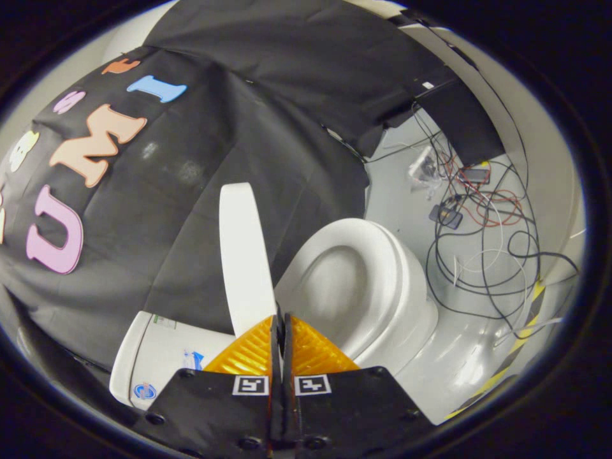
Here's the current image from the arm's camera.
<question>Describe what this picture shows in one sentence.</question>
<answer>A gripper with orange fingers is in front of a white toilet, with black sheeting and colorful letters on one side and tangled cables on a pale floor on the other.</answer>
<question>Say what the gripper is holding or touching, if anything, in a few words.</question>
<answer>Nothing clearly held; the fingers look closed.</answer>
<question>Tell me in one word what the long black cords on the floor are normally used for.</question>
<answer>Wiring</answer>
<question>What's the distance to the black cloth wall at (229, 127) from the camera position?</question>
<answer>around 734 millimeters</answer>
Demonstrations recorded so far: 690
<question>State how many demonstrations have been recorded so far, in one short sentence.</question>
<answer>690 demonstrations have been recorded so far.</answer>
